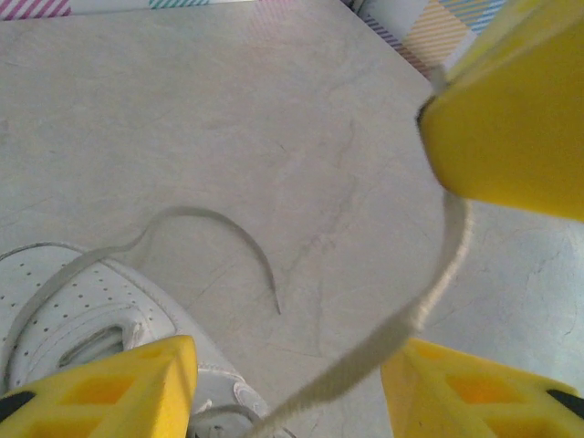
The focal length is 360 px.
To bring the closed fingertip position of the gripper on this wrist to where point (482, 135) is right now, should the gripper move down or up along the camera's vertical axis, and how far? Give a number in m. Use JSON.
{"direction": "up", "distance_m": 0.047}

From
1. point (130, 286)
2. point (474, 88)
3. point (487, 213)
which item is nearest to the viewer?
point (474, 88)

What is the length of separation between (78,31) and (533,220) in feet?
1.94

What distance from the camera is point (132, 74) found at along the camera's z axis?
354 millimetres

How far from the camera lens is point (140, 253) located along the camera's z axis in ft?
0.85

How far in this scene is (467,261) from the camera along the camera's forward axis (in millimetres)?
389

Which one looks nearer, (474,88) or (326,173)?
(474,88)

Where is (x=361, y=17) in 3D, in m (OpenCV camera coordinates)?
(0.144, -0.388, 0.682)

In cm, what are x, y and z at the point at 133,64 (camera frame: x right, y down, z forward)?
(-15.6, -15.9, 36.2)

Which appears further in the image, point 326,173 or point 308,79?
point 308,79

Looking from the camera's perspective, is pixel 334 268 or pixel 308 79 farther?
pixel 308 79

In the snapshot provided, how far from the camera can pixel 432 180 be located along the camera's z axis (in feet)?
1.46

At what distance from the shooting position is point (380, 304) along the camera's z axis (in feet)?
1.04

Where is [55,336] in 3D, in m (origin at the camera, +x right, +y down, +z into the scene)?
(-0.103, 0.052, 0.158)

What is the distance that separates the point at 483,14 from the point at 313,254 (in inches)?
20.91

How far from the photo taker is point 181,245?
27.6 centimetres

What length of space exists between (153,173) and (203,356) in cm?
17.0

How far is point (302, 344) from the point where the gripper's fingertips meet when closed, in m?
0.19

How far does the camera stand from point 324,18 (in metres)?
0.58

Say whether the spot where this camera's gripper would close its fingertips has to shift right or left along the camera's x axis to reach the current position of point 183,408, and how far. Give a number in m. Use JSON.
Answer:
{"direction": "left", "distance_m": 0.025}

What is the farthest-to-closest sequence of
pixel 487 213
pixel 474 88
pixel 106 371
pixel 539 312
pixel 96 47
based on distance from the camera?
pixel 487 213 → pixel 539 312 → pixel 96 47 → pixel 106 371 → pixel 474 88

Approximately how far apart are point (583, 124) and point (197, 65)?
41.5 centimetres

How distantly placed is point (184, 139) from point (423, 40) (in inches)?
20.90

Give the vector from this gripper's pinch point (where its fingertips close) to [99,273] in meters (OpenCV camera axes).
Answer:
(-0.102, -0.006, 0.101)

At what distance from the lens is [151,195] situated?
289mm

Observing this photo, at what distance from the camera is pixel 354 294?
31.1cm

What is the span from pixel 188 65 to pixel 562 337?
501 millimetres
